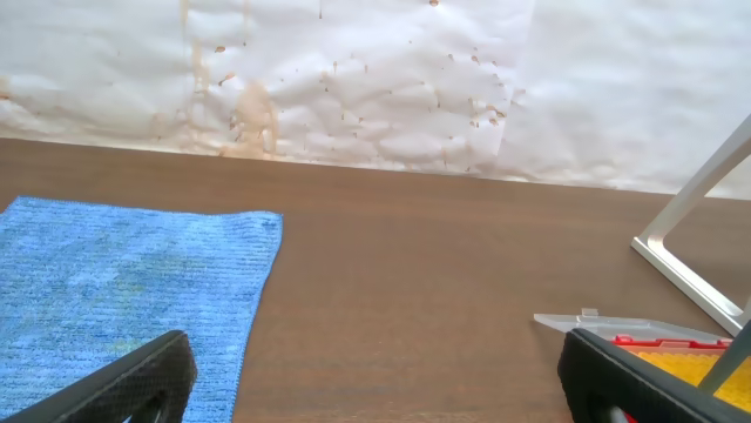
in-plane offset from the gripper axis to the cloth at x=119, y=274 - Left 239 millimeters, down 129 millimeters.
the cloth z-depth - 343 millimeters.
